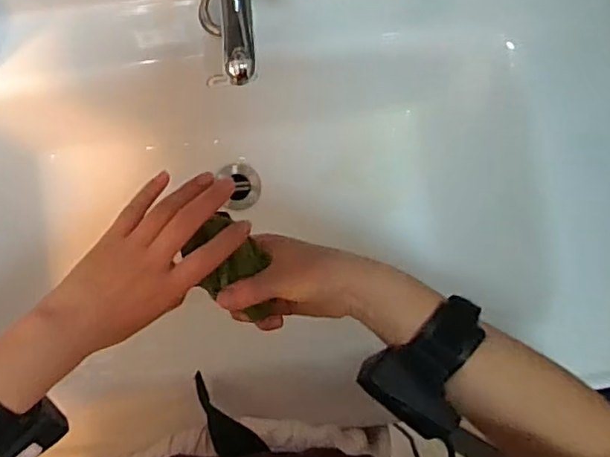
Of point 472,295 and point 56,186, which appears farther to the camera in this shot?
point 472,295

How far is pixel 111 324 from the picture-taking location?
1.306 feet

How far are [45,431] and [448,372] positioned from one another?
29.7 centimetres

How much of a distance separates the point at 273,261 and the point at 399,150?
365mm

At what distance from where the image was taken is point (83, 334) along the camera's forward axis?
39.1 cm

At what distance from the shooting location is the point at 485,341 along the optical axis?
449mm

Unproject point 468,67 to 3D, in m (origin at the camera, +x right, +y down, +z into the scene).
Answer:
(0.178, -0.184, 0.706)

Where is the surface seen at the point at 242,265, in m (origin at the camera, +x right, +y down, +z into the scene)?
(-0.050, 0.028, 0.448)

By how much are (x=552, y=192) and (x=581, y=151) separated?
50 mm

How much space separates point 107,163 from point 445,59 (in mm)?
427

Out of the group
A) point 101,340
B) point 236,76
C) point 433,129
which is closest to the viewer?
point 101,340

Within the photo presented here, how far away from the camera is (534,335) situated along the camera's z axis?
71.6 centimetres

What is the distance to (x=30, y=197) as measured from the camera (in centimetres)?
66.7

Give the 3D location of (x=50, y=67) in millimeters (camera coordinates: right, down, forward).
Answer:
(-281, -178, 598)

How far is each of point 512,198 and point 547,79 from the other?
0.132m

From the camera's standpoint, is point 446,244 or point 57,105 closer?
point 57,105

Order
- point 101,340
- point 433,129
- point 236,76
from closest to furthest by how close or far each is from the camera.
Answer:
point 101,340
point 236,76
point 433,129

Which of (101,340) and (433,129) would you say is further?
(433,129)

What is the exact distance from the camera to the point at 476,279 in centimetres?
75.1

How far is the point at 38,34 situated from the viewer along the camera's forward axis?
1.872 ft

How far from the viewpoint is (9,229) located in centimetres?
65.7

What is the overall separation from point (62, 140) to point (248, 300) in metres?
0.369

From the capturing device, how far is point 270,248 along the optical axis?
1.538 ft
